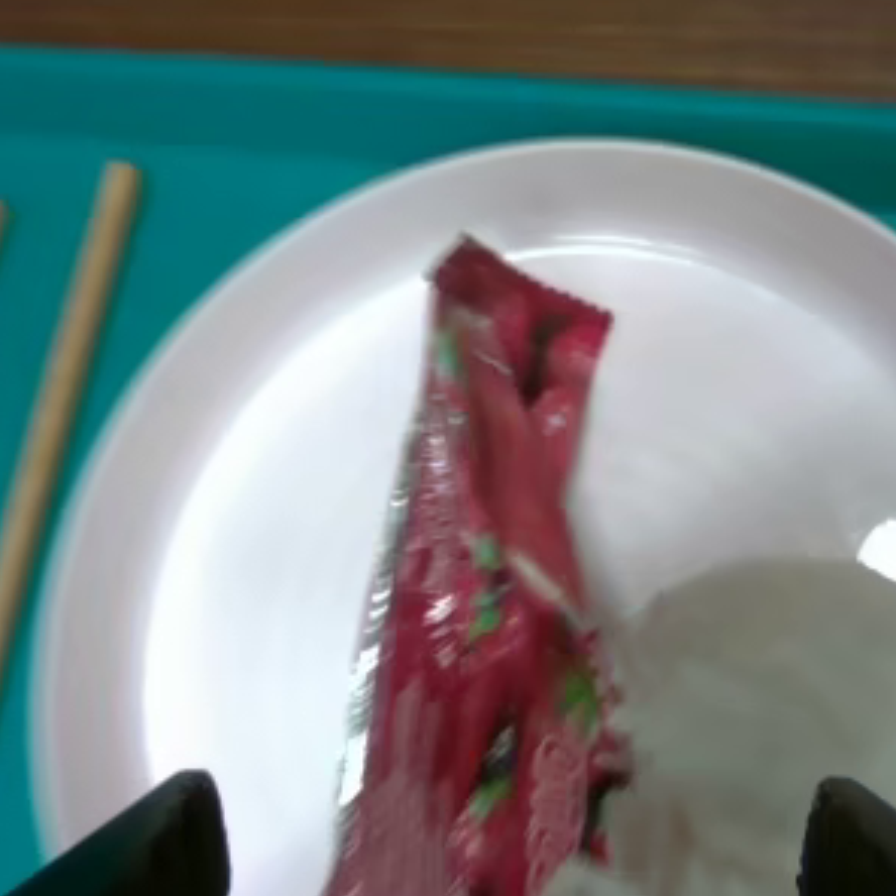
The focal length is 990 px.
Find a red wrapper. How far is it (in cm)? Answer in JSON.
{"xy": [479, 749], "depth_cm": 15.1}
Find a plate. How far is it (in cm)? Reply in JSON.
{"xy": [830, 422], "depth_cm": 17.1}
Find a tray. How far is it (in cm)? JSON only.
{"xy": [252, 137], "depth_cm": 21.7}
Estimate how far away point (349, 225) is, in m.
0.189
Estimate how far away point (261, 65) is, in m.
0.210
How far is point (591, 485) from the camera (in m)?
0.183
